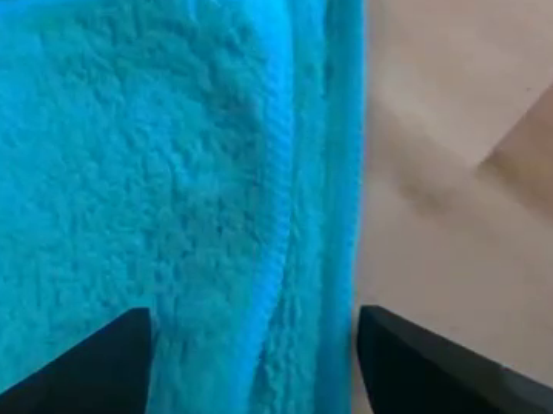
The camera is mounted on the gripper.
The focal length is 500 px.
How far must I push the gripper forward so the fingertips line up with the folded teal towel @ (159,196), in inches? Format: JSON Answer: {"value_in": 1.0}
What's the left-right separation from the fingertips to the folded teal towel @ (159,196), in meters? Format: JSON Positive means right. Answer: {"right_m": -0.023}
